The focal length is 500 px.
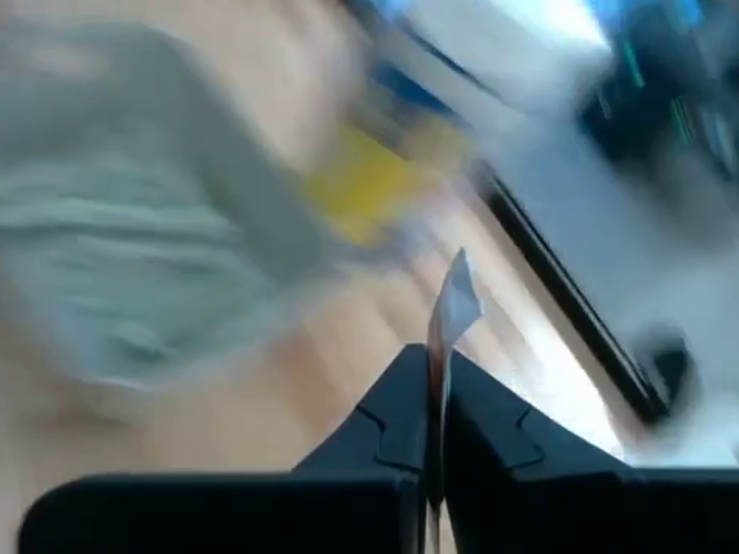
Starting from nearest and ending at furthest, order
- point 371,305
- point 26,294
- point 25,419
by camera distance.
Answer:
point 25,419
point 26,294
point 371,305

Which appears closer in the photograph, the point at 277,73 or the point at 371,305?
the point at 371,305

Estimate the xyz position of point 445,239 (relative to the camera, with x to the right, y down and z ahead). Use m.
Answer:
(0.069, -0.034, 0.447)

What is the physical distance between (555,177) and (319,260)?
2.29m

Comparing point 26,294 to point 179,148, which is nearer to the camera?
point 26,294

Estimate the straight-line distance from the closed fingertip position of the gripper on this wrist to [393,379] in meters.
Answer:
0.03

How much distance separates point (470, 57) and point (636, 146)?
9.453ft

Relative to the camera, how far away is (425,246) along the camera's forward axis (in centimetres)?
43.0

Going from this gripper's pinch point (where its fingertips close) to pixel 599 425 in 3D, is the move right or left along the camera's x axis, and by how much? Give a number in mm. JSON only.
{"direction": "right", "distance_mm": 179}

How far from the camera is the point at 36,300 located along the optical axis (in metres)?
0.27

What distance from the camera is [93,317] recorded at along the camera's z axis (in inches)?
10.69

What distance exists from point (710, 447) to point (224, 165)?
399 millimetres

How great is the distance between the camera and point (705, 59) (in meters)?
2.37

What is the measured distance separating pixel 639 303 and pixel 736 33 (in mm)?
1384

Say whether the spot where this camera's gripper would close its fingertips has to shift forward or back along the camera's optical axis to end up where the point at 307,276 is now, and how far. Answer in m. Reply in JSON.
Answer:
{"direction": "forward", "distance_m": 0.185}

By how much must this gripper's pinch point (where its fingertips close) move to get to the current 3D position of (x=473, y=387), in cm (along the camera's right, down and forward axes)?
(0.2, 0.0, -2.8)

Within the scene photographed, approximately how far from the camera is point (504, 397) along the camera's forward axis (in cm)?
7.7

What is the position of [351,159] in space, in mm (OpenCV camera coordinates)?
(-10, -66, 280)

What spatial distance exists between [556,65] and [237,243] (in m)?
0.21

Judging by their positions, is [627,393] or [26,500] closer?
[26,500]

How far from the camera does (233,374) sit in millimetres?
297

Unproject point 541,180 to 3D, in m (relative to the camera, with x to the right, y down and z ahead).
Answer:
(0.786, -0.440, 2.253)

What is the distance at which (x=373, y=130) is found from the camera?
26.1cm

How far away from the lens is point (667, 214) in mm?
2697

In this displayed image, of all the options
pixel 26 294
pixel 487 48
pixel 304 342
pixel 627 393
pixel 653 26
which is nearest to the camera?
pixel 487 48

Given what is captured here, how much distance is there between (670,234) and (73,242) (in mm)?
2895

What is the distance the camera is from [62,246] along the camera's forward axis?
0.28 m
